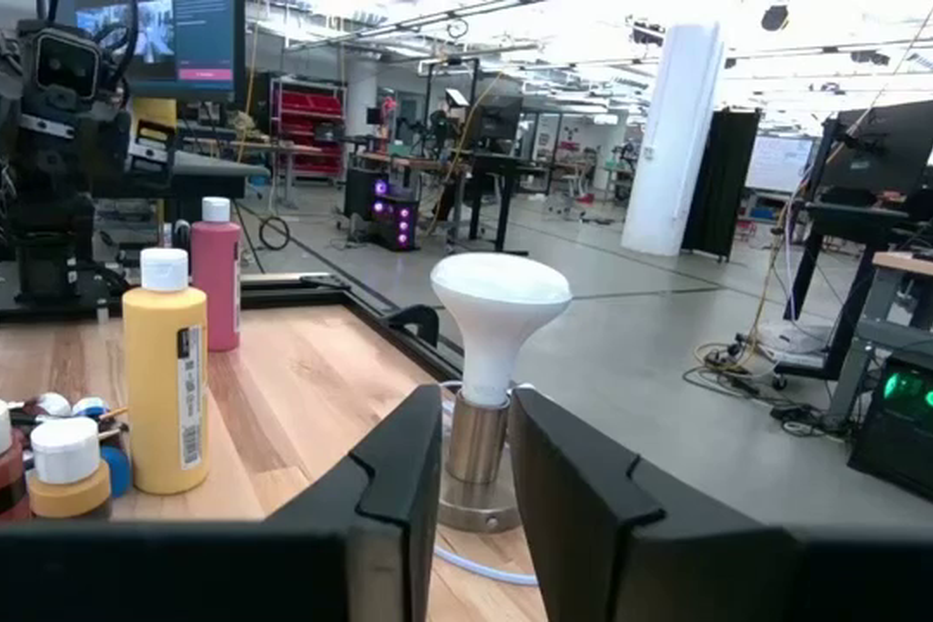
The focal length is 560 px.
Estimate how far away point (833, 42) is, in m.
5.156
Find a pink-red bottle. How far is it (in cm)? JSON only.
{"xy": [213, 242], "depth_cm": 57.7}
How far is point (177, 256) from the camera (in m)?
0.345
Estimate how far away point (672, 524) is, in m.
0.058
